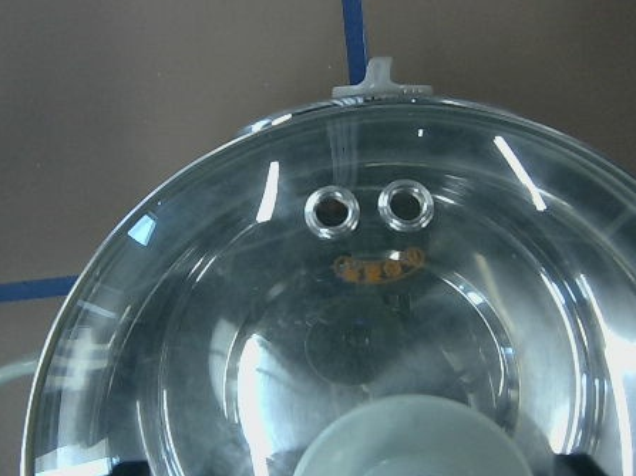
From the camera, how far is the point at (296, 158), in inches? 8.5 inches.
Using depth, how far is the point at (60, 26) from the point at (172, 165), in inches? 3.6 inches.
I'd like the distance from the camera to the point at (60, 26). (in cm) 33.4 centimetres.
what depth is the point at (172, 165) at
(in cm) 34.0 centimetres.
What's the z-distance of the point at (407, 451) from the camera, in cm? 17.0 centimetres.
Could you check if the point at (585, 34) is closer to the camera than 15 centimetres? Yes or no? No.
